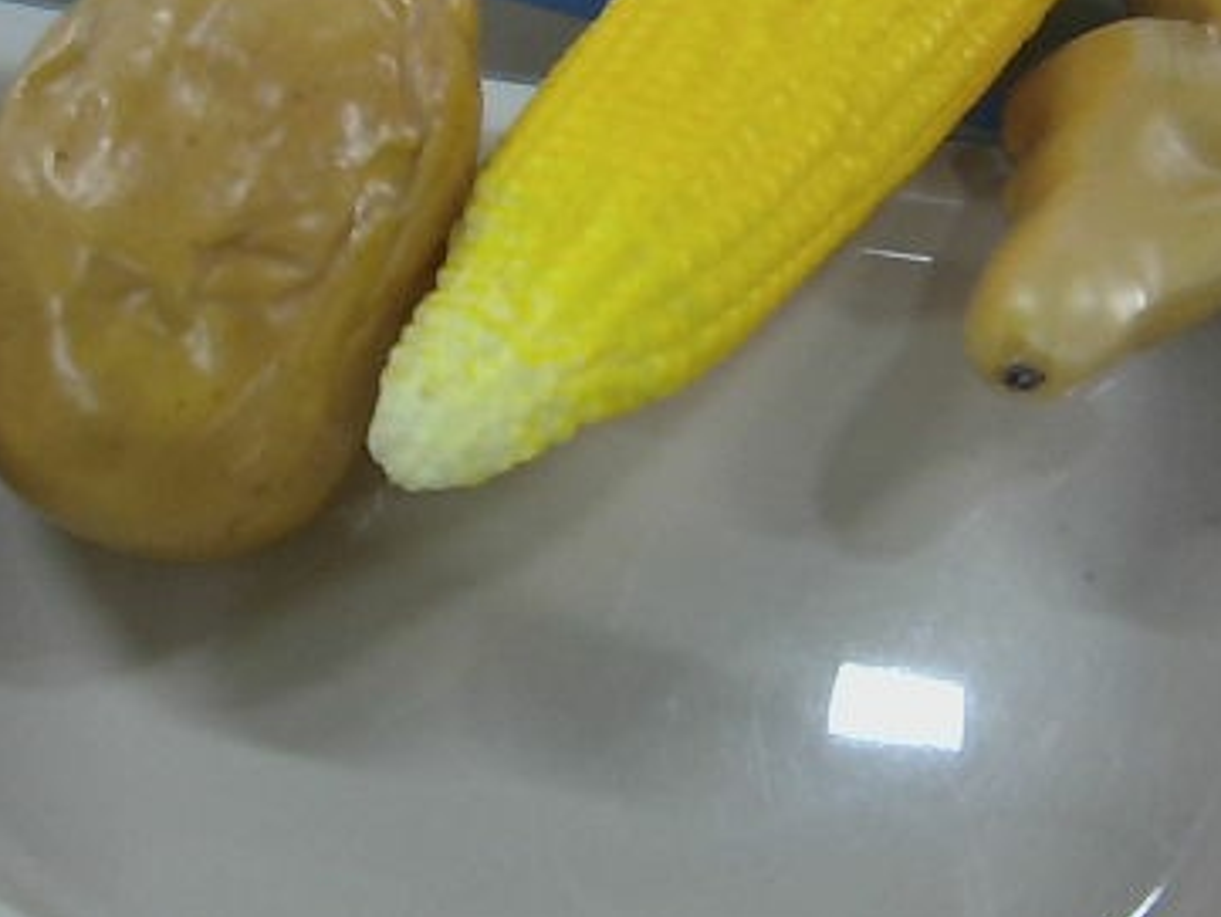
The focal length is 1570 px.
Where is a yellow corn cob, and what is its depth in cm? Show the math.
Location: (803, 38)
Opposite edges: (614, 3), (857, 223)
Span in pixels = √((857 - 614)² + (223 - 3)²) = 328 px
Physical span ≈ 4.5 cm
Distance = focal length · physical span / span in pixels = 1570 · 4.5 / 328 = 21.5 cm
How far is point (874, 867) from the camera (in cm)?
19.9
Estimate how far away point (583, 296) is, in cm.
18.5
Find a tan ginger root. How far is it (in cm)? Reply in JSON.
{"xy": [1165, 137], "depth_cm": 22.6}
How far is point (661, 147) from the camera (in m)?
0.196
